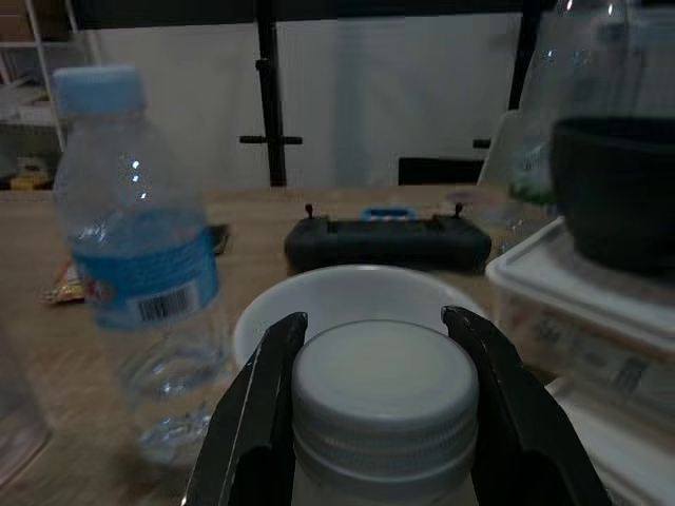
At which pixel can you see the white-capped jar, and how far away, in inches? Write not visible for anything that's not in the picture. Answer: (385, 401), 3 inches
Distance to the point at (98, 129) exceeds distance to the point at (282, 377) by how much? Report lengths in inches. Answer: 3
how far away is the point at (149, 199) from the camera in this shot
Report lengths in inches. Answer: 7
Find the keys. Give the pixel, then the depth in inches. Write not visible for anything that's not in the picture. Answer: not visible
